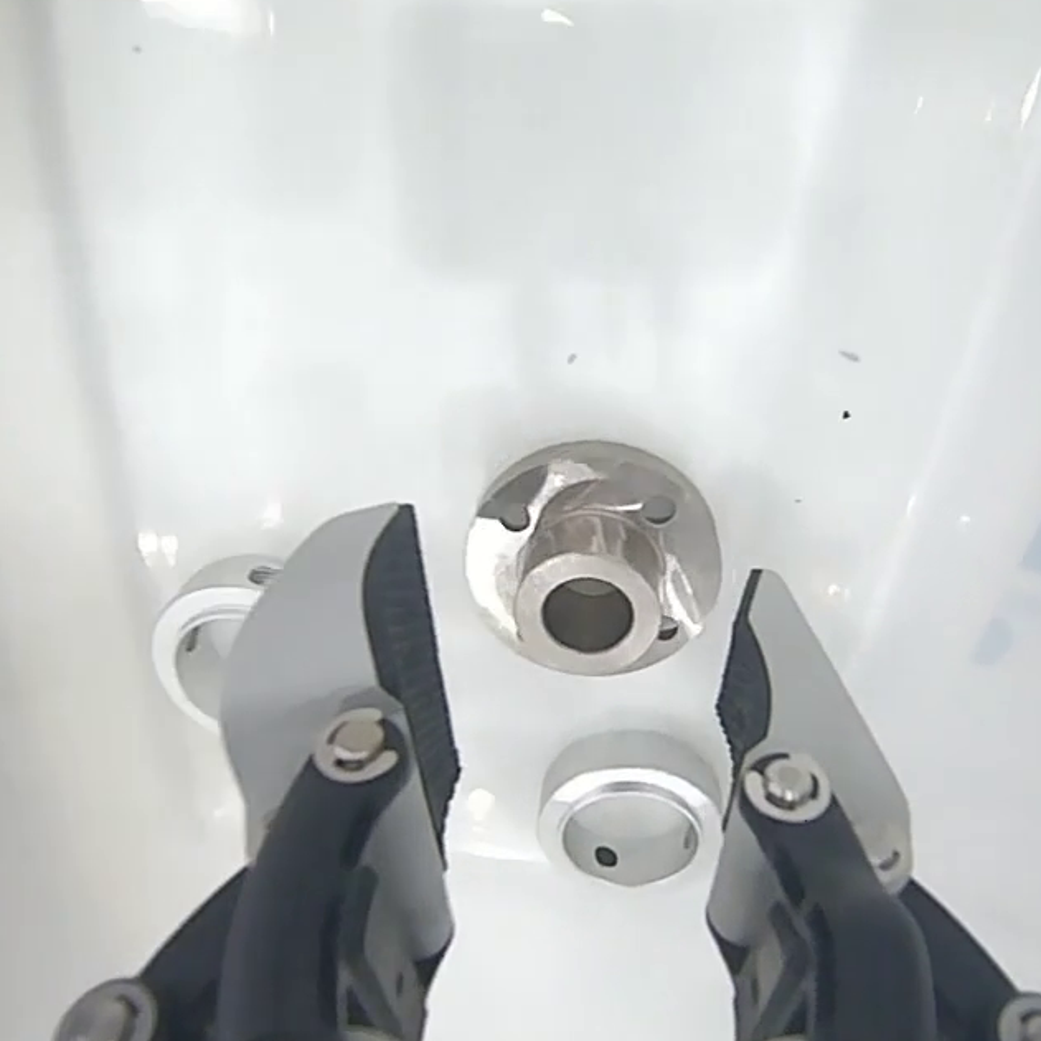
**Find the true width of the hub at pixel [602, 536]. Use cm. Just the number.**
5.4

**how far away is the hub at pixel [602, 536] from the camera in this shot
Use cm. Just the number.**
15.5

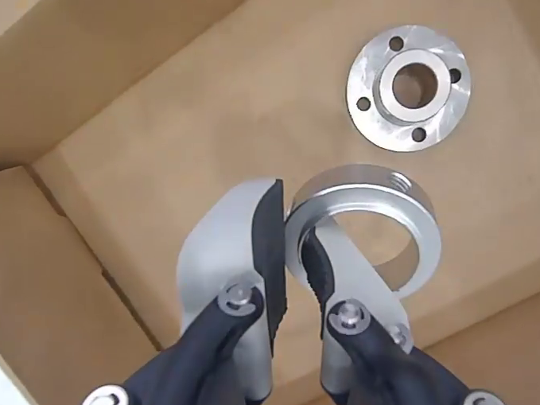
**Find the true width of the round metal flange at pixel [374, 74]. Use cm. Just the number.**
5.6

**how far away is the round metal flange at pixel [374, 74] from the camera in this shot
Use cm. Just the number.**
17.4

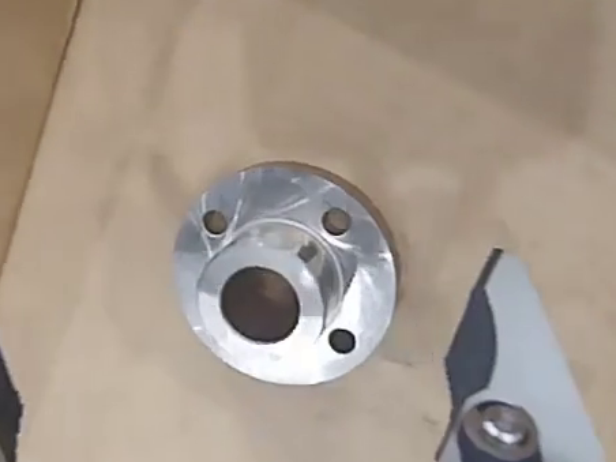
**how far away is the round metal flange at pixel [282, 289] from the camera in this shot
Use cm. Just the number.**
14.7

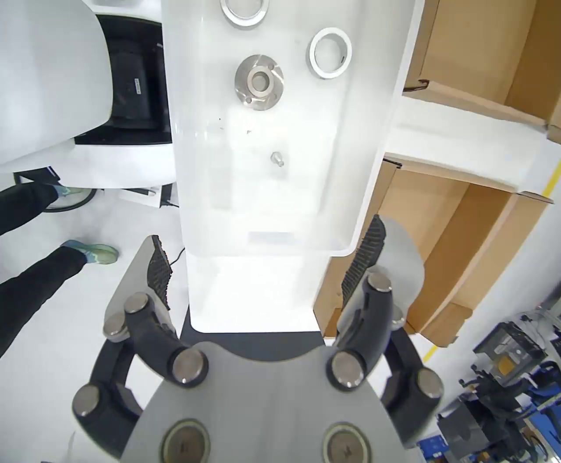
**how far away is the metal flange at pixel [258, 83] from the camera in this shot
Use cm. Just the number.**
22.7

